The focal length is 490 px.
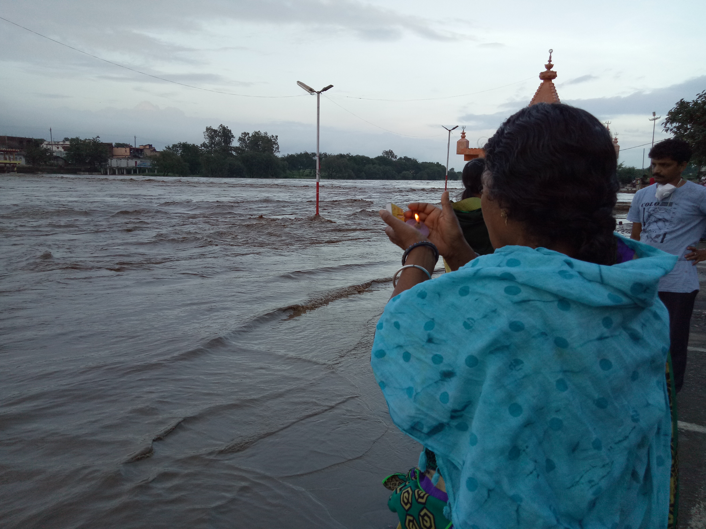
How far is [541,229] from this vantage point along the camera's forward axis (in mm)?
1135

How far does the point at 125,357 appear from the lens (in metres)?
4.76

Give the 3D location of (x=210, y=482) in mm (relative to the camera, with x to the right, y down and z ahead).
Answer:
(-833, 1275, 2838)

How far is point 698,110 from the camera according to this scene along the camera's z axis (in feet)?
41.3

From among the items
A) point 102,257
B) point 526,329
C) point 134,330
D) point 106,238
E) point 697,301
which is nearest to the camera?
point 526,329

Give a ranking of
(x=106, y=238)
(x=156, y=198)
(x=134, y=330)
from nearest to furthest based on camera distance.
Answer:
(x=134, y=330)
(x=106, y=238)
(x=156, y=198)

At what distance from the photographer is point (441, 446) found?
40.7 inches

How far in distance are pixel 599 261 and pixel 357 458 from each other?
2.47m

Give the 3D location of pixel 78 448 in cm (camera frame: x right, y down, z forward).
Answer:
(-179, 120, 317)

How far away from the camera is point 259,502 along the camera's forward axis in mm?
2695

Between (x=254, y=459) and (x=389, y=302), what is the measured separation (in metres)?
2.33

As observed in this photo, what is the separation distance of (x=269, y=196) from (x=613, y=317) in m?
41.1

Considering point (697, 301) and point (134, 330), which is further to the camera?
point (697, 301)

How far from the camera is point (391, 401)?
1079 mm

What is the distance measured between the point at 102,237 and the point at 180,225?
4.01 m

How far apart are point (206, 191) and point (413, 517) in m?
46.8

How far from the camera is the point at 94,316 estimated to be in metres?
6.16

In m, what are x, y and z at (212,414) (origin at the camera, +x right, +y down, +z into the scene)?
(-1.05, 1.12, 3.62)

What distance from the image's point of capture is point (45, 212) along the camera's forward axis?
2017 centimetres

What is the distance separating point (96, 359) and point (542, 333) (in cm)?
479

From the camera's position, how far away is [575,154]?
1.08 m

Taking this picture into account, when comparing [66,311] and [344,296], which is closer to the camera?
[66,311]

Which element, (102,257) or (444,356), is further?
(102,257)
